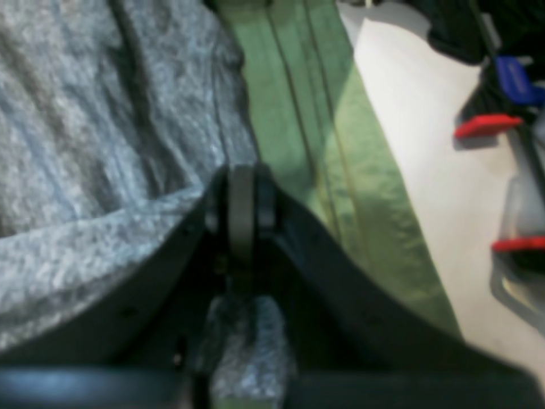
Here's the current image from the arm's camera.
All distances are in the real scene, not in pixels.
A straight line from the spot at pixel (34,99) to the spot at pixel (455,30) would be 26.8cm long.
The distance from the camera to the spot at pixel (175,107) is 17.5cm.
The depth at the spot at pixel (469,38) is 21.8cm.
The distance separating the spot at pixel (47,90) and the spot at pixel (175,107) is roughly 7.4cm.
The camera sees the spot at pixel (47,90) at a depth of 16.8cm.
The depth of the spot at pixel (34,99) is 16.5cm.
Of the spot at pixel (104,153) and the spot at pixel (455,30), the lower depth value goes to the spot at pixel (104,153).
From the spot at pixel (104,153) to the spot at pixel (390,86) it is 19.1cm.
